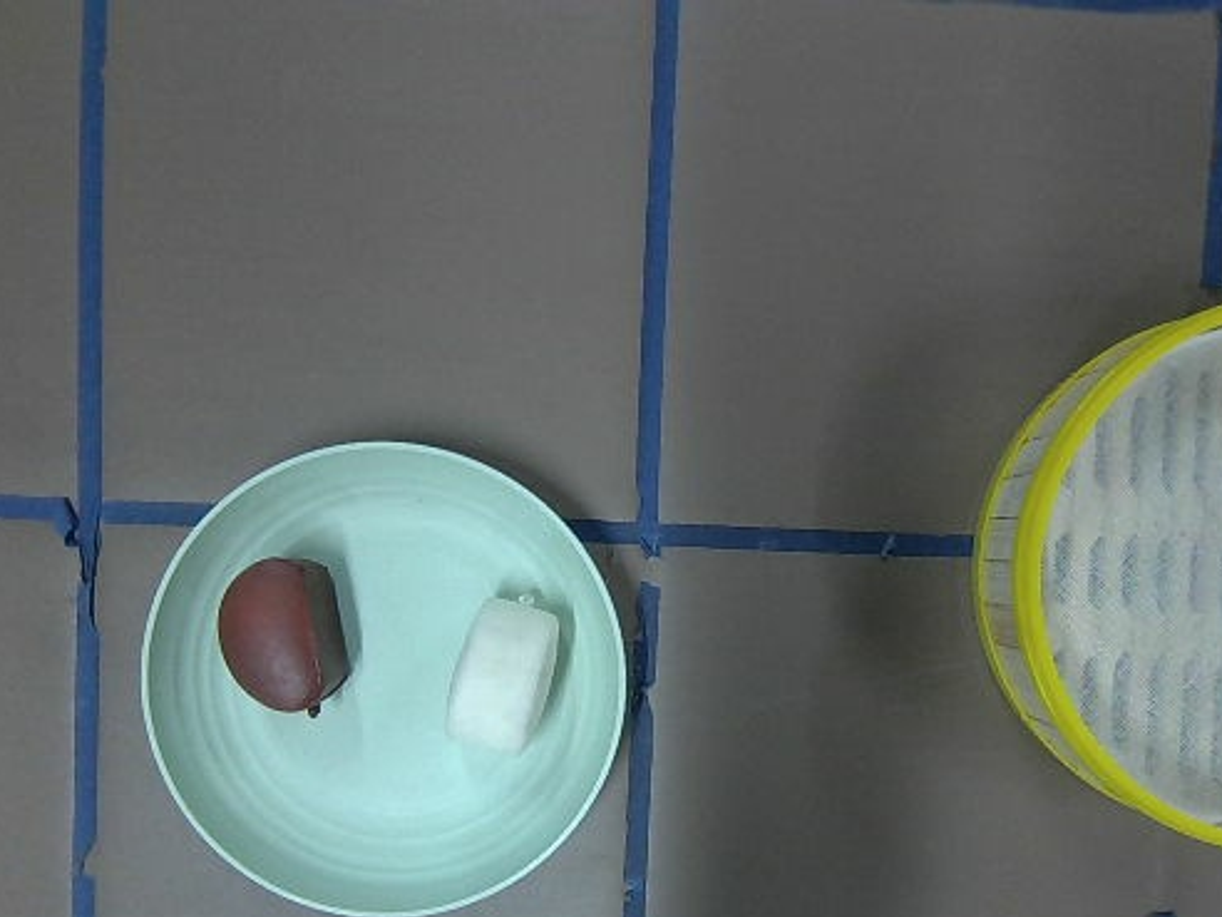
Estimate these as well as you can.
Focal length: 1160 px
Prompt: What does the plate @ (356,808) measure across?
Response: around 20.1 centimetres

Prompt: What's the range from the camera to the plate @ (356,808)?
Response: around 51.5 centimetres

